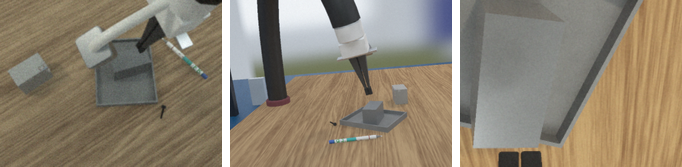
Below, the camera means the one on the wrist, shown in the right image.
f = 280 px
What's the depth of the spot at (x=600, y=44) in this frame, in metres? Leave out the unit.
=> 0.205
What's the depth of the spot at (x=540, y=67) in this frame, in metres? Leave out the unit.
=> 0.144
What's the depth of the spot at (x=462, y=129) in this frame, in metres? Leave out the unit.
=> 0.199
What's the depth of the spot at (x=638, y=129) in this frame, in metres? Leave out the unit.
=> 0.260
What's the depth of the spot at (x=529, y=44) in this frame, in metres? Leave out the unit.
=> 0.137
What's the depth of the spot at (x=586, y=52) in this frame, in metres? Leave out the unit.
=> 0.204
